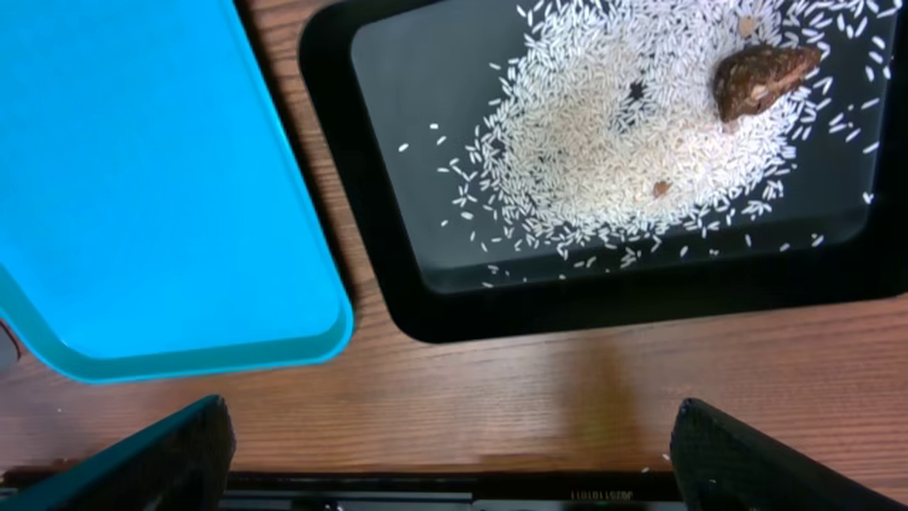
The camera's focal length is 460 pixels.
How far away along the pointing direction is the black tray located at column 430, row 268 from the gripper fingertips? ~19.5 cm.
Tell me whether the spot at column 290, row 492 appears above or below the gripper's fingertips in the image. Below.
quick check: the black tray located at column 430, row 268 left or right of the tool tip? Left.
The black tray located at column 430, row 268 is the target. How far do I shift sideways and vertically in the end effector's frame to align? Left: 1.4 cm, down: 6.2 cm.
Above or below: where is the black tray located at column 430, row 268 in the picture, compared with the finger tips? Above.
